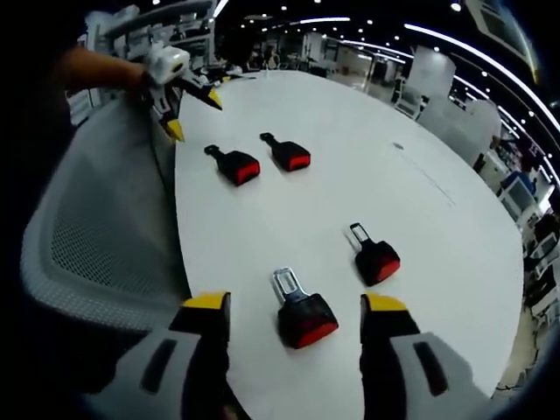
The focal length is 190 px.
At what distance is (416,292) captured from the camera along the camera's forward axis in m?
0.195

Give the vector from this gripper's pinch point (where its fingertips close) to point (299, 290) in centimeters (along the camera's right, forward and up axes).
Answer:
(1.1, 6.6, -2.2)

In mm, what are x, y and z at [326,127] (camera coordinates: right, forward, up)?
(117, 482, 250)

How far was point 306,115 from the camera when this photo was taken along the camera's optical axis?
1.728ft

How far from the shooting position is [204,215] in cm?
24.8

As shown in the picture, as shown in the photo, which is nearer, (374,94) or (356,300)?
(356,300)

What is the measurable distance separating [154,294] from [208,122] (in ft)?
1.575

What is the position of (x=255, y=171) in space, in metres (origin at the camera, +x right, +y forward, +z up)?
(-0.048, 0.289, 0.070)

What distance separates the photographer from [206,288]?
0.184m

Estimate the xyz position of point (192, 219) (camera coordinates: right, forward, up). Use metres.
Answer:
(-0.133, 0.242, -0.007)

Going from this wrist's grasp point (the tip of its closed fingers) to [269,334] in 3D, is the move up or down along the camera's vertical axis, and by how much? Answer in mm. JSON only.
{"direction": "down", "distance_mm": 61}

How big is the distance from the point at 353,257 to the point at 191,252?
0.208 meters

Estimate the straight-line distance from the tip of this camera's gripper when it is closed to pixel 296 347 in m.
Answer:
0.069

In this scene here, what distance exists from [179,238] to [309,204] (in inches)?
7.62

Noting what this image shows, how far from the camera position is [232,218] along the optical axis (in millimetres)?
250

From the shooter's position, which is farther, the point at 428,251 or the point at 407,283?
the point at 428,251

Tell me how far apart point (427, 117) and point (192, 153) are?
126.4 centimetres

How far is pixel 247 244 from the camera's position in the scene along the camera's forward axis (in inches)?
8.89

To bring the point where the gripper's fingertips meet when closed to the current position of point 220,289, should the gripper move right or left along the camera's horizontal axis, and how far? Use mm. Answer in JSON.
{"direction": "left", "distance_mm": 76}

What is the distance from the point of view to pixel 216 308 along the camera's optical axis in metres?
0.087

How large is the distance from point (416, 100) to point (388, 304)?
11.014 feet

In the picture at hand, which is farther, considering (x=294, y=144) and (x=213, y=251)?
(x=294, y=144)

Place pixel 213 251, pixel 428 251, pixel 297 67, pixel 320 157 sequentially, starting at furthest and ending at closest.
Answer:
pixel 297 67
pixel 320 157
pixel 428 251
pixel 213 251

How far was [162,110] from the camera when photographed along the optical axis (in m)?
0.237

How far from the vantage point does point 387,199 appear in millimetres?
305

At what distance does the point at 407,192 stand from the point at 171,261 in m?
0.439

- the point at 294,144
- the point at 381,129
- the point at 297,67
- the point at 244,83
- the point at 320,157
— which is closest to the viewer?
the point at 294,144
